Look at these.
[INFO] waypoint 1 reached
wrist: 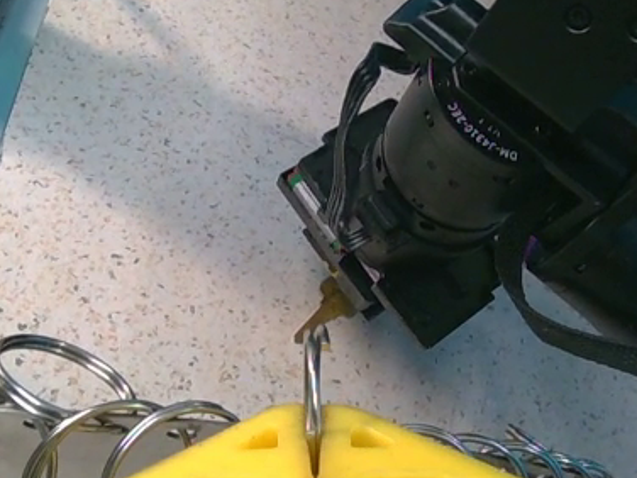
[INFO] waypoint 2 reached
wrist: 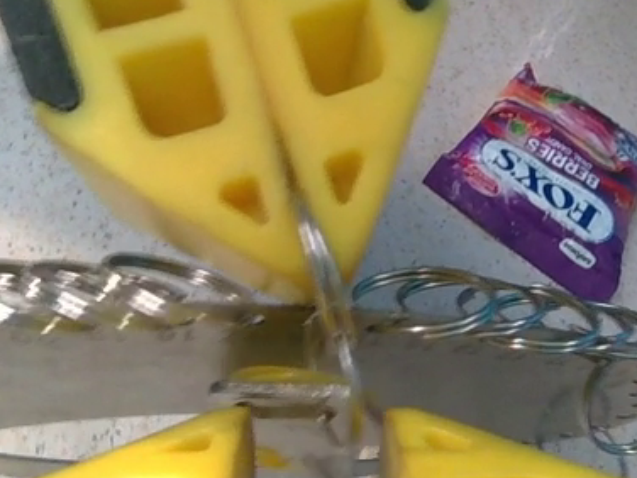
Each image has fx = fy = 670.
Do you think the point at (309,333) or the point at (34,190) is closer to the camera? point at (309,333)
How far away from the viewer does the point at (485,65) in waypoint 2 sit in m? 0.531
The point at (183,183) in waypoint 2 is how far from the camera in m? 0.076
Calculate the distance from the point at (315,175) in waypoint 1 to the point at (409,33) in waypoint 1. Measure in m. 0.099
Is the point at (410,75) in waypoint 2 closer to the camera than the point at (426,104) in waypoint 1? yes
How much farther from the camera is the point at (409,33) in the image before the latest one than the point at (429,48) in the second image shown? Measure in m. 0.119
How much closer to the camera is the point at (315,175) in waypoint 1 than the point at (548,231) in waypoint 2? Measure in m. 0.131
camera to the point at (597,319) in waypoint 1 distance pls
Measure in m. 0.201
